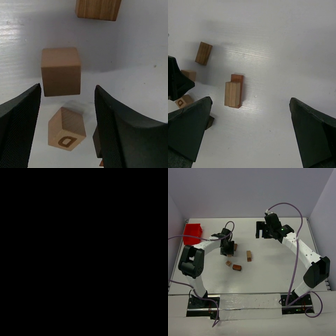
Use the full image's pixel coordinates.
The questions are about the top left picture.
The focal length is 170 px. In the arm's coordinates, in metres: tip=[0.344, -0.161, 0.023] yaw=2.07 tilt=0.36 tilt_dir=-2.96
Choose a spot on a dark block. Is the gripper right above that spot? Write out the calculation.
Dark block: at (96, 142)
Going straight down, the gripper lands at: (66, 86)
Gap right in the image: about 0.036 m
Gap up in the image: about -0.099 m
Image right, in the arm's axes = (cos(yaw), sin(yaw)) = (cos(2.07), sin(2.07)) = (-0.479, 0.878)
Image up, in the arm's axes = (-sin(yaw), cos(yaw)) = (-0.878, -0.479)
Move = gap right * image right + gap up * image up = 0.036 * (-0.479, 0.878) + (-0.099) * (-0.878, -0.479) = (0.070, 0.079) m
Goal = tip + move = (0.344, -0.161) + (0.070, 0.079) = (0.414, -0.082) m
Distance to move = sqrt(0.070^2 + 0.079^2) = 0.106 m
Lined up (within 0.02 m)? 0.106 >= 0.02, so no
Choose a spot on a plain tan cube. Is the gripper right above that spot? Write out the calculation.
Plain tan cube: at (60, 71)
Going straight down, the gripper lands at: (66, 86)
Gap right in the image: about -0.004 m
Gap up in the image: about 0.025 m
Image right, in the arm's axes = (cos(yaw), sin(yaw)) = (cos(2.07), sin(2.07)) = (-0.479, 0.878)
Image up, in the arm's axes = (-sin(yaw), cos(yaw)) = (-0.878, -0.479)
Move = gap right * image right + gap up * image up = -0.004 * (-0.479, 0.878) + 0.025 * (-0.878, -0.479) = (-0.020, -0.015) m
Goal = tip + move = (0.344, -0.161) + (-0.020, -0.015) = (0.324, -0.176) m
Distance to move = sqrt((-0.020)^2 + (-0.015)^2) = 0.025 m
Lined up (within 0.02 m)? 0.025 >= 0.02, so no
